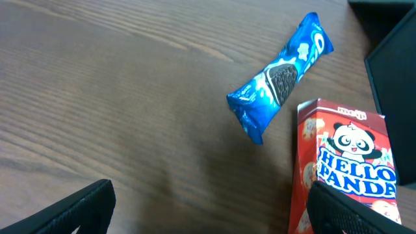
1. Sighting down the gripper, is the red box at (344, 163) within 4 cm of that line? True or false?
False
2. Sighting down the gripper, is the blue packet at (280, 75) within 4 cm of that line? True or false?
False
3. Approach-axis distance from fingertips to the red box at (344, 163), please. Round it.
About 0.05 m
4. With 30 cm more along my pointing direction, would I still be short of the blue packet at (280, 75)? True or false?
False
